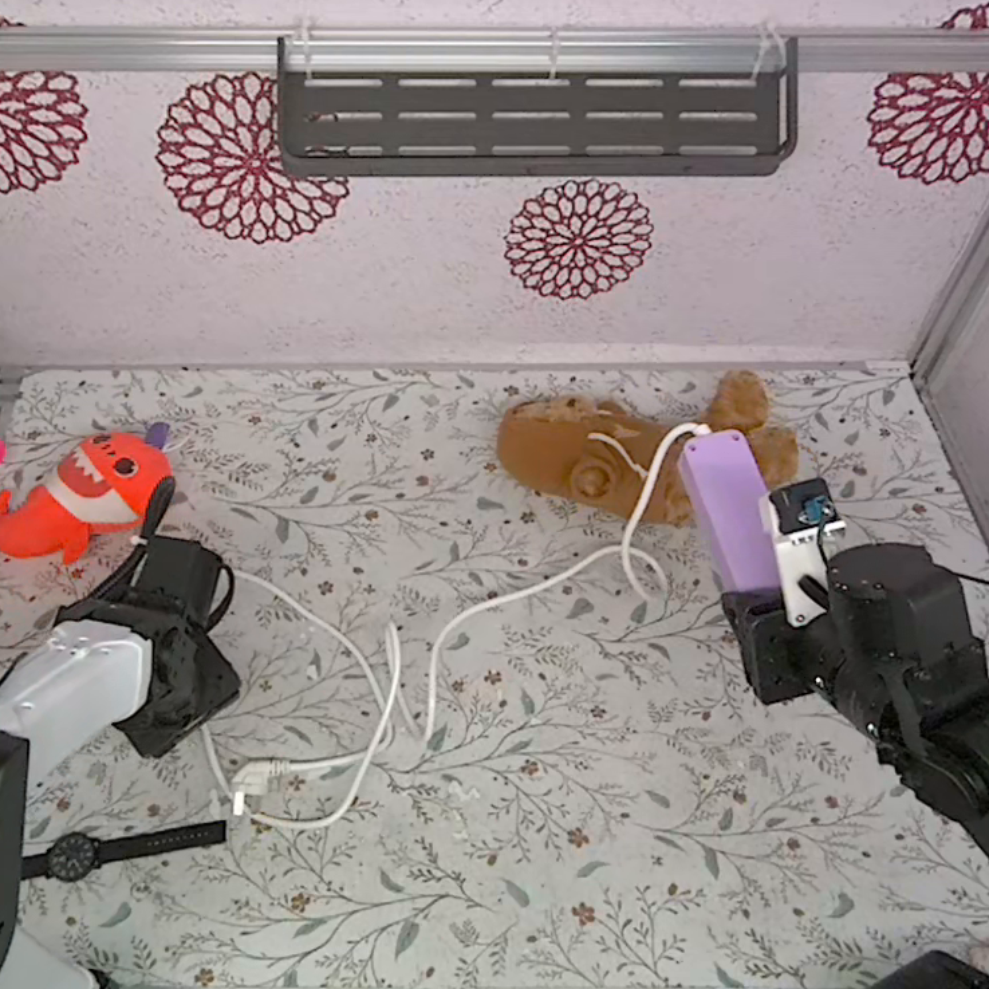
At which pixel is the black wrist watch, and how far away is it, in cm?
(71, 856), 86.1 cm
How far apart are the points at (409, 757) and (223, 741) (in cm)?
17.6
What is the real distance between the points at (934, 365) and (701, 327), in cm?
29.6
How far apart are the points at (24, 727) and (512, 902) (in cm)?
49.5
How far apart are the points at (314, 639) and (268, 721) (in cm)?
9.6
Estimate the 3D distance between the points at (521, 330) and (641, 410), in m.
0.177
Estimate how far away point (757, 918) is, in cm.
83.5
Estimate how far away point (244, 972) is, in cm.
80.9
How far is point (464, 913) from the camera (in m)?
0.837
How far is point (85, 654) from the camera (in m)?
0.604
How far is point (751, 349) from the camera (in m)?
1.275
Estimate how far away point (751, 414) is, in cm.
108.6
